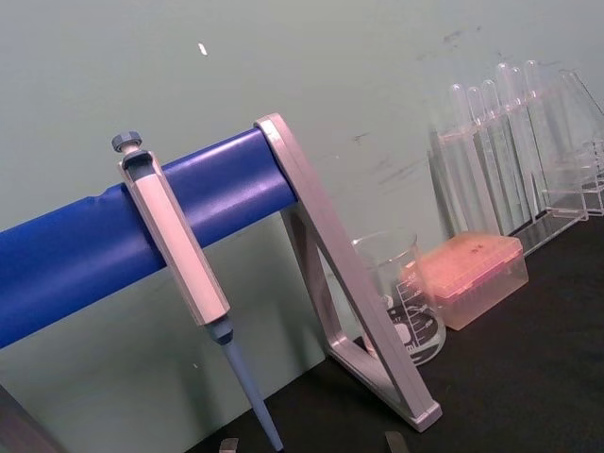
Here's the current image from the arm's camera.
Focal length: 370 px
Query: Estimate the distance from the camera to the surface at (63, 122). Report lengths in centimeters. Leave out the unit.
Result: 40
Query: The surface at (306, 406) is how far from the camera? Report lengths in centimeters. Leave out the unit.
Result: 46
Query: Can you tell how much farther the camera is from the surface at (405, 105) than from the surface at (269, 142)? Report lengths in centimeters. Leave out the unit.
Result: 26
Query: Let me know the depth of the surface at (103, 280). Report lengths in centimeters. Leave out the unit.
Result: 25
Query: closer one? the surface at (272, 169) / the surface at (245, 357)
Result: surface at (272, 169)
Query: Estimate, in the real 3D scene, the distance from the surface at (306, 406) to the surface at (103, 280). Report lengths in centimeters. Leave out the unit.
Result: 31
